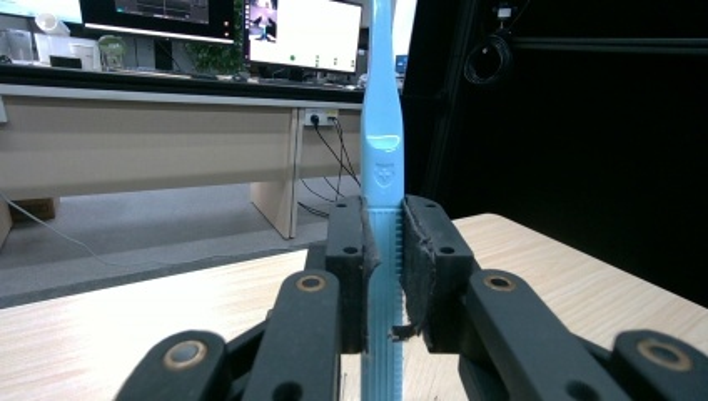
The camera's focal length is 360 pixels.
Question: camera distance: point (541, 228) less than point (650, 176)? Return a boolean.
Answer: false

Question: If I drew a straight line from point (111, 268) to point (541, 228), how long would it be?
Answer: roughly 1.82 m

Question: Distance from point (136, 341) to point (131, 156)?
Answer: roughly 1.40 m

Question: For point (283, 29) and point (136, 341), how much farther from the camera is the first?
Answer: roughly 1.57 m

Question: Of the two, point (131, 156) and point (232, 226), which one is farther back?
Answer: point (232, 226)

